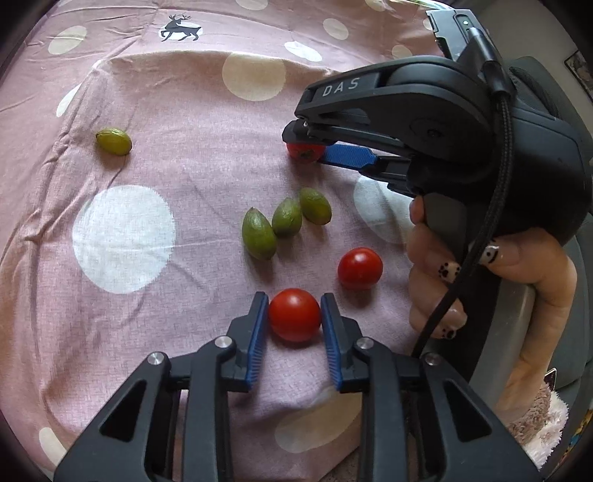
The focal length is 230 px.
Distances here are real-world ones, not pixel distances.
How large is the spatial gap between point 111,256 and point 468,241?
17.0 cm

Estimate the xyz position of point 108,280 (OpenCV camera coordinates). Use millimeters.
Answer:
(-101, 20, 89)

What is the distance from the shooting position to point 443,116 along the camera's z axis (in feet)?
0.159

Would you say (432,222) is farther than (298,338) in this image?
No

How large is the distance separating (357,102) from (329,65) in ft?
1.065

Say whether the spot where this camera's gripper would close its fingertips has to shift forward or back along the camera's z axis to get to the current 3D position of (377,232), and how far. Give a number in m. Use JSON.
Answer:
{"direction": "forward", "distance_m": 0.041}

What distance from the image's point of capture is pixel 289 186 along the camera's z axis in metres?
0.165

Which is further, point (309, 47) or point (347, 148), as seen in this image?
point (309, 47)

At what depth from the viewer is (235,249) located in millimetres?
133

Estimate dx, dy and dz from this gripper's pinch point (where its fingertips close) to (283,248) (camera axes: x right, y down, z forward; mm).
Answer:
(-8, -31, 14)

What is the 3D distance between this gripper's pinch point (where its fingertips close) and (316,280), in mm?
22

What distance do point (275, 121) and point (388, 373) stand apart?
0.204 meters

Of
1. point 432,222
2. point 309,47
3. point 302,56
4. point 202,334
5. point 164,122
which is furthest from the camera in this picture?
point 309,47

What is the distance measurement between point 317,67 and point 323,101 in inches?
7.58

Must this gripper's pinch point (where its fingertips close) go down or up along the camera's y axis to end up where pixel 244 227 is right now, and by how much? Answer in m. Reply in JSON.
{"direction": "up", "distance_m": 0.044}

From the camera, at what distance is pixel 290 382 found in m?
0.090

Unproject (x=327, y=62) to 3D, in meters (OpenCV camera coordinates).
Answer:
(0.051, -0.299, 0.288)

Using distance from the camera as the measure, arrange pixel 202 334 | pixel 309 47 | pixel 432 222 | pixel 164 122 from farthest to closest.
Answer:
pixel 309 47 → pixel 164 122 → pixel 202 334 → pixel 432 222

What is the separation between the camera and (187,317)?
0.106 metres

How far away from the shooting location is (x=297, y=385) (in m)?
0.089

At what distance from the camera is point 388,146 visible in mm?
92

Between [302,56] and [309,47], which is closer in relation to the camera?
[302,56]

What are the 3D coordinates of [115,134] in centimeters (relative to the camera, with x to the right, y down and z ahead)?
(-12.4, -7.4, 10.5)

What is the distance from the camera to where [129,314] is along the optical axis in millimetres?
90

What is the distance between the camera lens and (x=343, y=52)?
0.336 meters

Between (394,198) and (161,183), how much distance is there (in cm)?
17.9
